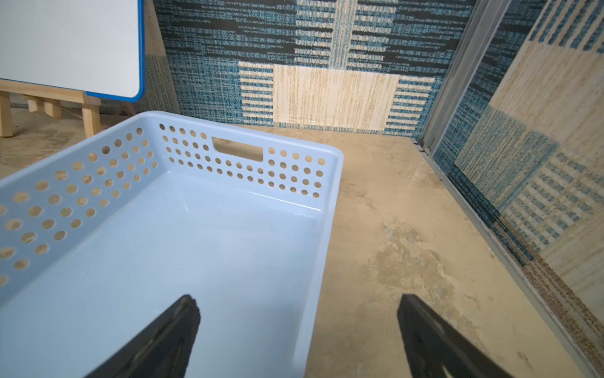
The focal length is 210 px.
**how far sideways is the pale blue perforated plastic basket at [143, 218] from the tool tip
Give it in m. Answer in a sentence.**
The arm's lateral step to align the jaws with the pale blue perforated plastic basket at [143, 218] is 0.184 m to the left.

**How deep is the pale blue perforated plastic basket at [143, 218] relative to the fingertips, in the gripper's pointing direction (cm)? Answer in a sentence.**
The pale blue perforated plastic basket at [143, 218] lies ahead of the gripper tips, along the gripper axis, by 14.3 cm.

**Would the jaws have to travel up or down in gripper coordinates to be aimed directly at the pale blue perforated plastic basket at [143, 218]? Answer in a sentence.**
In the gripper's frame, pointing straight at the pale blue perforated plastic basket at [143, 218] requires the gripper to move down.

